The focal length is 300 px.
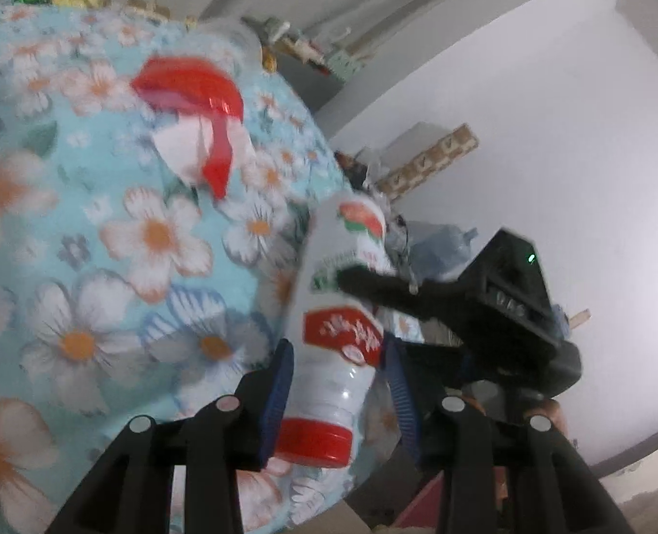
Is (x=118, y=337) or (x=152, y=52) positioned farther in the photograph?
(x=152, y=52)

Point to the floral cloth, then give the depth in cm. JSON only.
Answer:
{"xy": [94, 242], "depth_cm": 11.6}

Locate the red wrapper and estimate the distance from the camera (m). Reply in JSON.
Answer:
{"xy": [192, 91], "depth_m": 0.194}

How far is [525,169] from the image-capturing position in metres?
1.50

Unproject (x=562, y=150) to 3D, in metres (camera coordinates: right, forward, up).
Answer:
(1.468, 1.345, 0.756)

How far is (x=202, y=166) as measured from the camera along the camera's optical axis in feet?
0.64

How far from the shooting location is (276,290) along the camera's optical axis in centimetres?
19.5

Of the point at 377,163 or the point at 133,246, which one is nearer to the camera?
the point at 133,246

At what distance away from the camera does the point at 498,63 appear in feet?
4.27

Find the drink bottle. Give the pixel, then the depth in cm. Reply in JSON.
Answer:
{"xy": [336, 339], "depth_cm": 14.8}

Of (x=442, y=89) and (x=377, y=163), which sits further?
(x=377, y=163)

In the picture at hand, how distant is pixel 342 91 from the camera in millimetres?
1432

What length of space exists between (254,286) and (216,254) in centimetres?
3.1

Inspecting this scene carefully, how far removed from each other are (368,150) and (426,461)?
76.48 inches

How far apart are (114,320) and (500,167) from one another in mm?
1998

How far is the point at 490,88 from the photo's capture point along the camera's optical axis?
1.51 meters

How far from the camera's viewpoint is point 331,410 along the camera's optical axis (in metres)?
0.12

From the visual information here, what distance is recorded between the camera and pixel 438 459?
0.06 meters

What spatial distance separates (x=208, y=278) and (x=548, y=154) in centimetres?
204.0

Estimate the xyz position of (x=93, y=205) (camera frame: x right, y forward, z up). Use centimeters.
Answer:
(-12.8, 12.2, 3.4)
